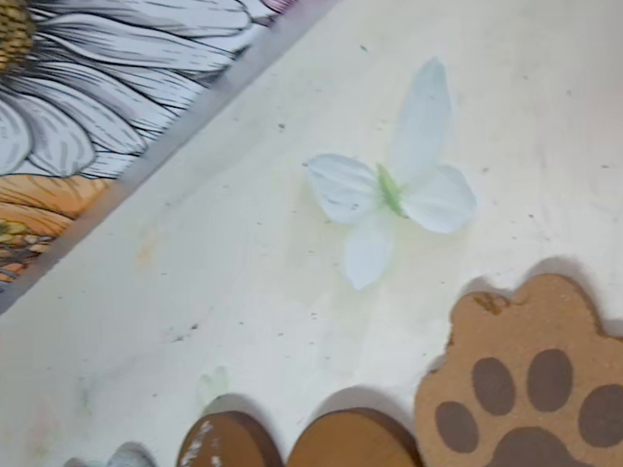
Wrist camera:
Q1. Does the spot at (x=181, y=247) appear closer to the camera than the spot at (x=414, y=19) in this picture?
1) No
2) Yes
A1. 1) No

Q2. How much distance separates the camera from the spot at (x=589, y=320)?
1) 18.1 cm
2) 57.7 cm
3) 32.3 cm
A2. 1) 18.1 cm

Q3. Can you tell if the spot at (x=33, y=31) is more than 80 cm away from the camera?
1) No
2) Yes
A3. 1) No

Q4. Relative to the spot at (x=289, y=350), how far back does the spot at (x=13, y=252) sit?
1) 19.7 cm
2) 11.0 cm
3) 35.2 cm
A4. 3) 35.2 cm

